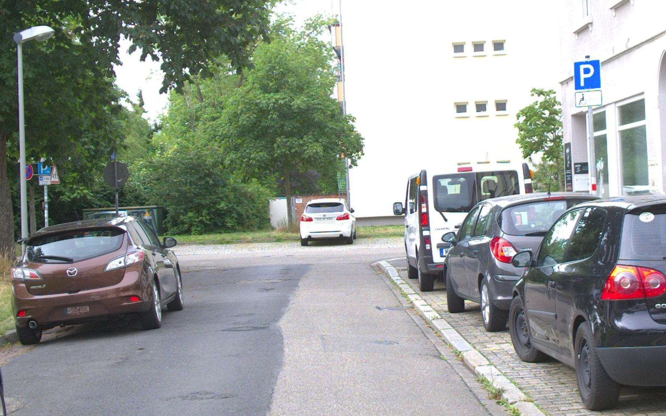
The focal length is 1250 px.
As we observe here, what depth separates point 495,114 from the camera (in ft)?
189

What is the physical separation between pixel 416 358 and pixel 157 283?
4.25 m

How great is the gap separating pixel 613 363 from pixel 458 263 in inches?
311

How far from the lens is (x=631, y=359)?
8173mm

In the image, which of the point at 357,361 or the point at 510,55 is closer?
the point at 357,361

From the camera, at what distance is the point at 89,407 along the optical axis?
965 cm

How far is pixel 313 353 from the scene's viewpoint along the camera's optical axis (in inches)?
477

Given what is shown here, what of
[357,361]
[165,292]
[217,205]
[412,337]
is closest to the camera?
[357,361]

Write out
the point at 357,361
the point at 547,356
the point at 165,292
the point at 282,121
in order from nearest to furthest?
the point at 547,356 < the point at 357,361 < the point at 165,292 < the point at 282,121

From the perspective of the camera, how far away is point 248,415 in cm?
889

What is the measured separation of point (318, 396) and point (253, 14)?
1872 centimetres

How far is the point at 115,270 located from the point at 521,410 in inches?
282

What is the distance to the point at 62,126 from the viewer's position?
26589 mm

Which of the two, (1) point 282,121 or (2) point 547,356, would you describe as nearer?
(2) point 547,356

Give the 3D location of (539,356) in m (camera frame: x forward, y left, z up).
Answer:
(11.14, -1.83, -1.31)

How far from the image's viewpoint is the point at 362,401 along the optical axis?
947 cm

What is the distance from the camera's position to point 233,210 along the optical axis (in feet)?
183

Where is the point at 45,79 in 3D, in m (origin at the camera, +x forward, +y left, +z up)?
(24.67, 5.66, 2.51)

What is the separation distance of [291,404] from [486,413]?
1.48 meters

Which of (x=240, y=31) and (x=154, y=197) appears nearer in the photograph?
(x=240, y=31)

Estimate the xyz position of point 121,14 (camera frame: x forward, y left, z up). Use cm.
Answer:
(2433, 410, 374)

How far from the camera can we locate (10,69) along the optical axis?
77.1 ft

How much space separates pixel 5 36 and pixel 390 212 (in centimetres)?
3536
